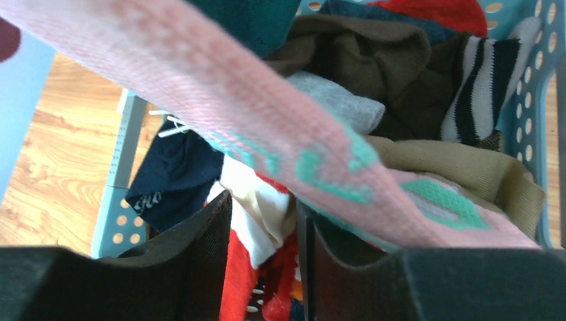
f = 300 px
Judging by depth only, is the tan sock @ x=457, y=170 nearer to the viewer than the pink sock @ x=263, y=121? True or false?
False

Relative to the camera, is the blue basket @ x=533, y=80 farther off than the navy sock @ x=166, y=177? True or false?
False

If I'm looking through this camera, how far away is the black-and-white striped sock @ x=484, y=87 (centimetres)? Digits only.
16.7

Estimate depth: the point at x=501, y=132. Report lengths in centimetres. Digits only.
18.7

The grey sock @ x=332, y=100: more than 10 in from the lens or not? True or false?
False

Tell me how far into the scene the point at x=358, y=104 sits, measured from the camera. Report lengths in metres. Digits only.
0.148

